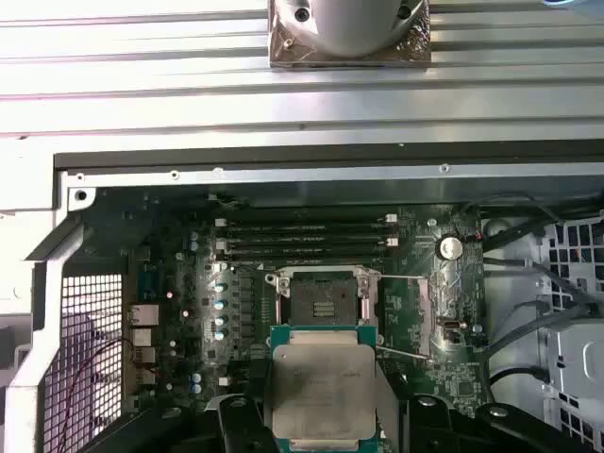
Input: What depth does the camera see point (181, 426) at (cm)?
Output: 9.8 centimetres
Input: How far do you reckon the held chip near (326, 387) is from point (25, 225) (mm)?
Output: 175 millimetres
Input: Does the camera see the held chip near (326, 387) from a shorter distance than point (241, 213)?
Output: yes
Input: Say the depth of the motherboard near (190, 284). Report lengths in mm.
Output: 336 millimetres
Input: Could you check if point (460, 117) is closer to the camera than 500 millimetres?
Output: yes
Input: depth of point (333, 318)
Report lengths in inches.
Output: 12.9 inches
